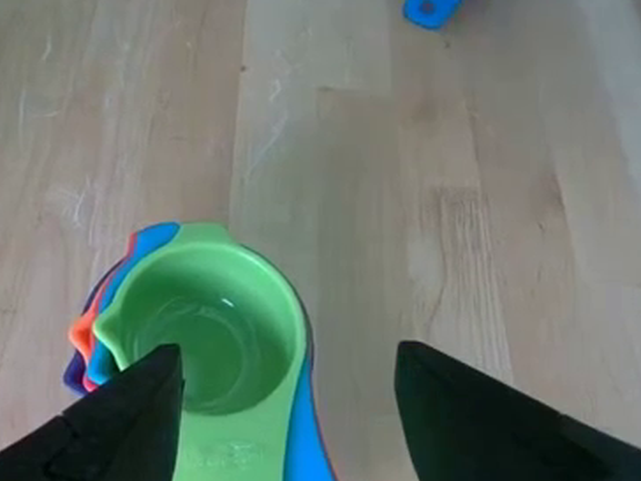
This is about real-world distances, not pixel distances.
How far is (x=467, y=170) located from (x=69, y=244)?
0.22 m

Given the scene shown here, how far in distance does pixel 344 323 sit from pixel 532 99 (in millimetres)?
204

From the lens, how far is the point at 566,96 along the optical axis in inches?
15.35

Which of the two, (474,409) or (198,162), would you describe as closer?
(474,409)

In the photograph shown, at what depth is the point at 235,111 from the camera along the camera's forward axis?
1.061 ft

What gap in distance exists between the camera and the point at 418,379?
97mm

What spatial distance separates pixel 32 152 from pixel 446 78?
250mm

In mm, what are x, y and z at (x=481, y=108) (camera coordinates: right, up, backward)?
(95, 79, -368)

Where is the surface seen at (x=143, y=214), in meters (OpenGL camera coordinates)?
(-0.089, 0.013, -0.277)

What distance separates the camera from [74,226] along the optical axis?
26.5 cm

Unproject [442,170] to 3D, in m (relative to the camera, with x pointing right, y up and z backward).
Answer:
(0.066, 0.039, -0.336)

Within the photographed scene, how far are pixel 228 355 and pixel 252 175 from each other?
0.13m

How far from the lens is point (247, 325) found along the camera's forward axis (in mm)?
207

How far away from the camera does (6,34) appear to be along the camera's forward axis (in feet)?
1.03

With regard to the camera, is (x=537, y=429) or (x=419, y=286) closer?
(x=537, y=429)

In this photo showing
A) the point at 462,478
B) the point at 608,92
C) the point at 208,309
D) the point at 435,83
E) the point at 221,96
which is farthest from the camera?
the point at 608,92

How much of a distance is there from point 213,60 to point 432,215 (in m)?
0.16

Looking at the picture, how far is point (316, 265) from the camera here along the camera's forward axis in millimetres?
286

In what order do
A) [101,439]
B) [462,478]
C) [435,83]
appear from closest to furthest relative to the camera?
1. [101,439]
2. [462,478]
3. [435,83]

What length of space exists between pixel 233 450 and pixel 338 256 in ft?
0.47

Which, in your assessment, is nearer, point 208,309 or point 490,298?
point 208,309

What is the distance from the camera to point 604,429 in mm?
277

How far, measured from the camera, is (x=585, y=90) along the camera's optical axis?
0.40 meters
